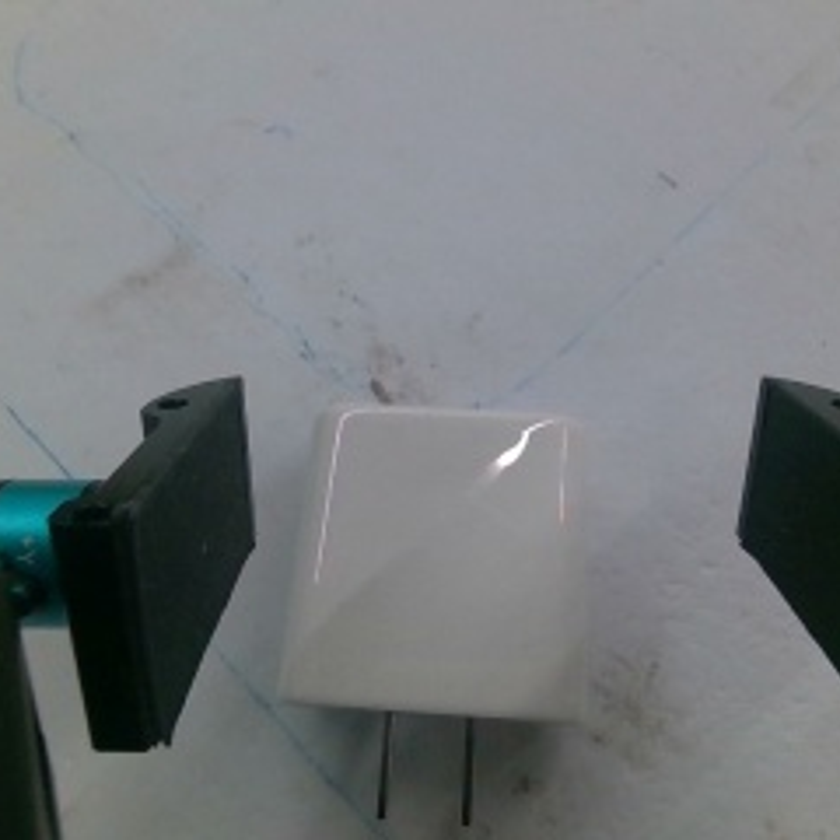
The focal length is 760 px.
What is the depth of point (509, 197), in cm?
17.7
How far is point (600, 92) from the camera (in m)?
0.19
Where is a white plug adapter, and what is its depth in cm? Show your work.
Position in the image: (439, 561)
Edge pixels: (428, 713), (447, 410)
Size in pixels = √((447 - 428)² + (713 - 410)²) = 304 px
Real size ≈ 4.7 cm
Depth = focal length × real size / size in pixels = 760 × 4.7 / 304 = 11.8 cm
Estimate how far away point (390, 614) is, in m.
0.12
